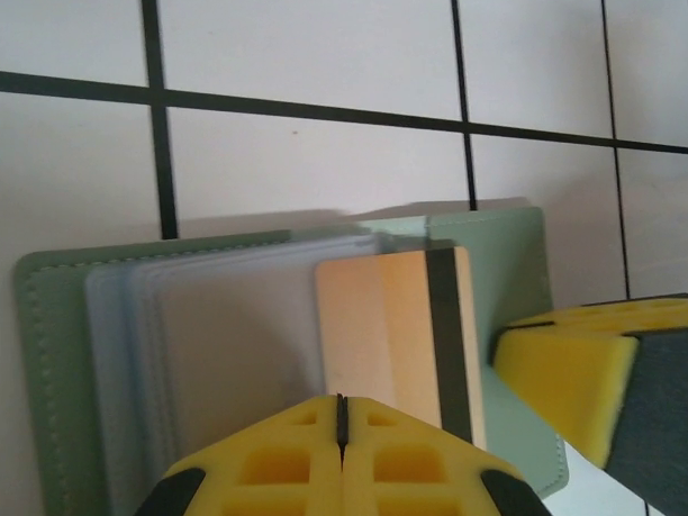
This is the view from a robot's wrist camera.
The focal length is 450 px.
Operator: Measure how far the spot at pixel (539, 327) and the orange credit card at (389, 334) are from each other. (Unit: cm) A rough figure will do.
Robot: approx 5 cm
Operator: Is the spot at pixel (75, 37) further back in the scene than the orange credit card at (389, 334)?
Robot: no
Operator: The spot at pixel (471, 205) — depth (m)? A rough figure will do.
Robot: The depth is 0.15 m.
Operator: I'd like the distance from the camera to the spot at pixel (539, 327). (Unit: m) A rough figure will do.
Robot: It's 0.14 m away.
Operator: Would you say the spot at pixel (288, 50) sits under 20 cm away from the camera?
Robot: yes
